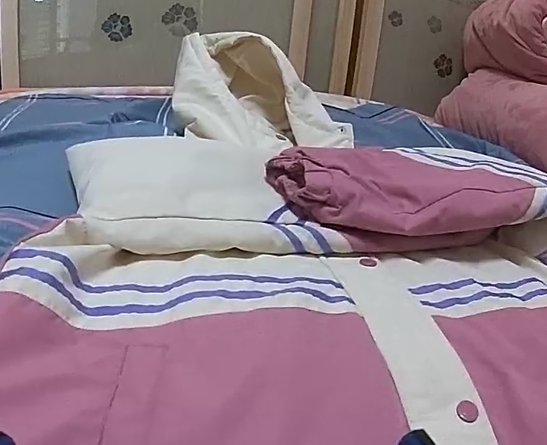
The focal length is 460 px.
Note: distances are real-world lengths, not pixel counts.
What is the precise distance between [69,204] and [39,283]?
0.179 m

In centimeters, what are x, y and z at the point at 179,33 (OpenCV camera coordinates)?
(-23.0, -51.3, 113.6)

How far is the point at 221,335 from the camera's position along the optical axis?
245mm

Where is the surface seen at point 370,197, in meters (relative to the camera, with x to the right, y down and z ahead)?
(0.081, -0.023, 0.381)

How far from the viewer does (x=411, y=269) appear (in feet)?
1.239

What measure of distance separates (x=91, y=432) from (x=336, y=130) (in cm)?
51.1

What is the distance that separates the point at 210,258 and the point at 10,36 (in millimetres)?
1035

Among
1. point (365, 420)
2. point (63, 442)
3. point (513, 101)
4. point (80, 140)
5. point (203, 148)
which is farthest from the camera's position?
point (513, 101)

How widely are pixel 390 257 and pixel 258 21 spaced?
0.990 m

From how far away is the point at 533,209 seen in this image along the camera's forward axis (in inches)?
15.62

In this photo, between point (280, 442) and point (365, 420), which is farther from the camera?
point (365, 420)

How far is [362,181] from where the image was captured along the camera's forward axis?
1.275ft

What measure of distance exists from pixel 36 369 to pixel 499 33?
1.189m

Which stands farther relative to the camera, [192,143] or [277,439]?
[192,143]

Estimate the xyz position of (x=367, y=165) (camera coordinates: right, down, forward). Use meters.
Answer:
(0.085, -0.052, 0.409)

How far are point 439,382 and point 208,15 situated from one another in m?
1.126

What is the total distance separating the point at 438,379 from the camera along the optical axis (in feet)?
0.844

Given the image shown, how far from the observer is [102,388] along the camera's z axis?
0.195 m

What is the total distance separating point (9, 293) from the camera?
22.6 centimetres

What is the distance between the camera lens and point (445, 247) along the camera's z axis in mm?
422

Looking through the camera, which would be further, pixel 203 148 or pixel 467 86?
pixel 467 86

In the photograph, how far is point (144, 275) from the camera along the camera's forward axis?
0.297 m

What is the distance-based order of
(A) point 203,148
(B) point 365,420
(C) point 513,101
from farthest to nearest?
(C) point 513,101, (A) point 203,148, (B) point 365,420
